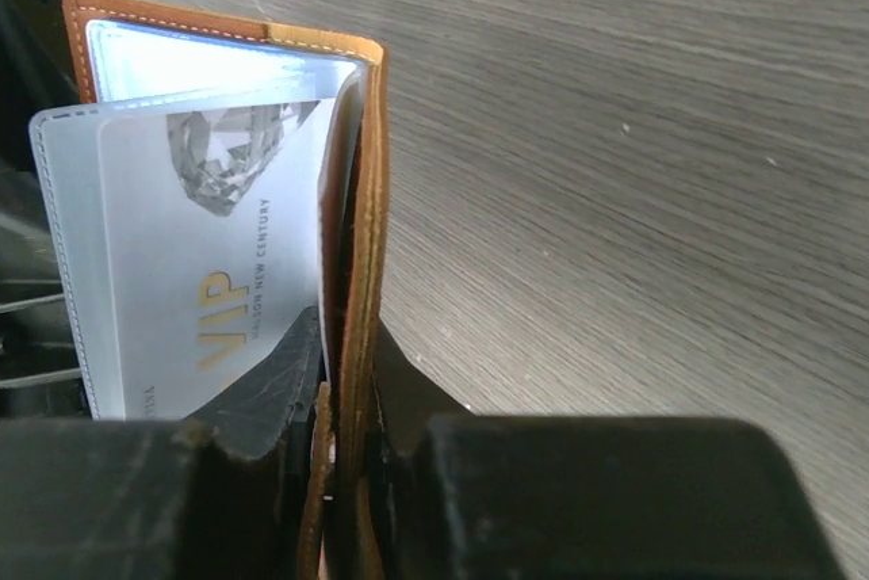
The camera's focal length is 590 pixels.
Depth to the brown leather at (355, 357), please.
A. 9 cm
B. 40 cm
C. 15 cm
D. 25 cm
A. 9 cm
